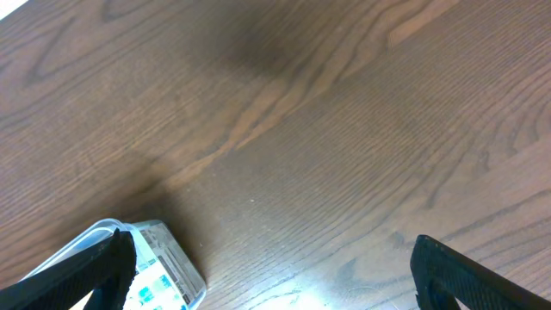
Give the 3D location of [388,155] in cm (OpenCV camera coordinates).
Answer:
(13.4, 0.2, 32.3)

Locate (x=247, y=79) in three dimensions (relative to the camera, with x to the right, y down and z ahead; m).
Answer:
(-0.032, -0.093, 0.349)

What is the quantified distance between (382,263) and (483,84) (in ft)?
0.77

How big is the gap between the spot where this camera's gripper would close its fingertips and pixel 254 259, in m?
0.25

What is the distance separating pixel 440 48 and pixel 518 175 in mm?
167

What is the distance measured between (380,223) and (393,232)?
0.02 meters

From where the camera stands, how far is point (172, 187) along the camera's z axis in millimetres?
348

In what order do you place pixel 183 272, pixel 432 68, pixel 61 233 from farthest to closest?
pixel 61 233 > pixel 432 68 > pixel 183 272

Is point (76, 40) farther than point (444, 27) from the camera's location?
Yes

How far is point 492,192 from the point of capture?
0.31 meters

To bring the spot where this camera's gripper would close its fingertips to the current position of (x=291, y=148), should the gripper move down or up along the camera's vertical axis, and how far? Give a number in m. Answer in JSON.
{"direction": "up", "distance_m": 0.041}

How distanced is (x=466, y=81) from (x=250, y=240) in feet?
1.03

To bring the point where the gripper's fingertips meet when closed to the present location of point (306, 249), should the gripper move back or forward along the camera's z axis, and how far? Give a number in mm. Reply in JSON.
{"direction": "forward", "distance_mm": 229}

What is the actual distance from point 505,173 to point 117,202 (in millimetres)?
461

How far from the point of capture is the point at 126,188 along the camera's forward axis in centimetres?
35.4

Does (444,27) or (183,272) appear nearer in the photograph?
(183,272)

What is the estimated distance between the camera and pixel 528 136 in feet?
1.01

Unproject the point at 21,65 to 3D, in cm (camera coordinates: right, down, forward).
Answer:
(-35.1, -12.4, 38.6)

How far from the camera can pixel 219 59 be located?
0.36 meters

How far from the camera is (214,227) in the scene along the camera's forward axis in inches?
13.28

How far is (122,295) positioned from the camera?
88 millimetres

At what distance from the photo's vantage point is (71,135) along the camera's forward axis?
1.210 ft

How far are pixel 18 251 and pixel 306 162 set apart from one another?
1.280ft

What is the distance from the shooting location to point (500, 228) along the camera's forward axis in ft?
0.99

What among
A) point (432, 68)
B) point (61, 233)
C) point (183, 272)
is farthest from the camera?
point (61, 233)

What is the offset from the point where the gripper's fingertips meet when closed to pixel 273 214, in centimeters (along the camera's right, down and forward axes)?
(0.1, 3.7, 23.6)
